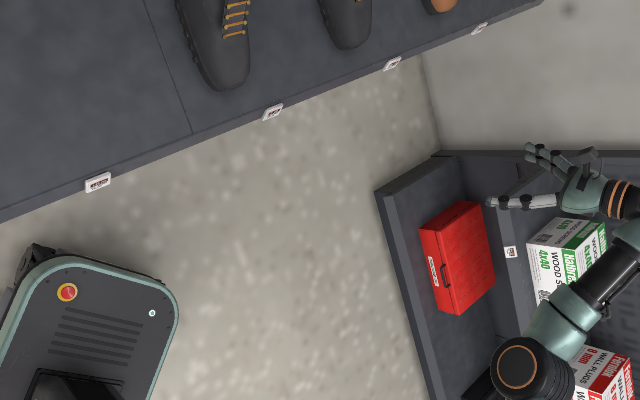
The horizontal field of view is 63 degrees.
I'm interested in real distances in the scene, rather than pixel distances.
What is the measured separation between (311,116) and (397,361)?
1.249 meters

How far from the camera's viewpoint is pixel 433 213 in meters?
2.324

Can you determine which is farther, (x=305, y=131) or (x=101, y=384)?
(x=305, y=131)

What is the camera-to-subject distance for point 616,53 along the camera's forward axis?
179.2 cm

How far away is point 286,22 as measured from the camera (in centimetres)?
114.1

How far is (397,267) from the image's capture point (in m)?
2.385

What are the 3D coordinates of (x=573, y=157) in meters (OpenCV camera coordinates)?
(0.963, -0.161, 1.976)

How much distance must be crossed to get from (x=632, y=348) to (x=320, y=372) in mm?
1286

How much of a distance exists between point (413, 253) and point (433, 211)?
0.216 meters

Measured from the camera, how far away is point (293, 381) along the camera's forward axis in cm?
211.2

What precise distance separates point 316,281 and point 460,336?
850 millimetres

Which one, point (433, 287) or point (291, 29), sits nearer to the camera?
point (291, 29)

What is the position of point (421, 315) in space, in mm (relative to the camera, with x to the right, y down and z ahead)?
(457, 520, 2340)

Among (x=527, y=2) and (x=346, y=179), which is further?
(x=346, y=179)

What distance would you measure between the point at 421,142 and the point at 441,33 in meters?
1.048

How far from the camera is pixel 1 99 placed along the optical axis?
826 mm

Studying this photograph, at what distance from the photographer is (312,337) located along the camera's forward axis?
2.156 meters

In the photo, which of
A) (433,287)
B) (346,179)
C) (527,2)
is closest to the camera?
(527,2)

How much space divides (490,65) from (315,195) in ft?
2.994

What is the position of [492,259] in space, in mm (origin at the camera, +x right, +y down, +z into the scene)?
(831, 287, 2506)

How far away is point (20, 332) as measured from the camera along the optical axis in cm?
126.8

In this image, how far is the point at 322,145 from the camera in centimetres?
211.3

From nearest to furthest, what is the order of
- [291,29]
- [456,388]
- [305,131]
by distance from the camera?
[291,29]
[305,131]
[456,388]
